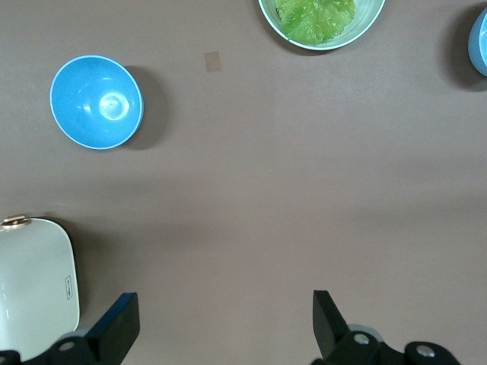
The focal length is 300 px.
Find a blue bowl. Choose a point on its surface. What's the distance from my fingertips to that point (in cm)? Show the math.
Where the fingertips would meet: at (227, 297), depth ≈ 16.4 cm
Blue bowl: at (97, 103), depth ≈ 47.2 cm
Forward = object depth - fingertip depth = 47.2 - 16.4 = 30.8 cm
Right of the fingertips ≈ -22.9 cm
Down from the fingertips ≈ -19.6 cm
Straight-line distance = sqrt(forward^2 + right^2 + down^2) = sqrt(30.8^2 + (-22.9)^2 + (-19.6)^2) = 43.1 cm
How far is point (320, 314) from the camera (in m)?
0.130
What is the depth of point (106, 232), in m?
0.526
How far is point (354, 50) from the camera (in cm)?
47.3
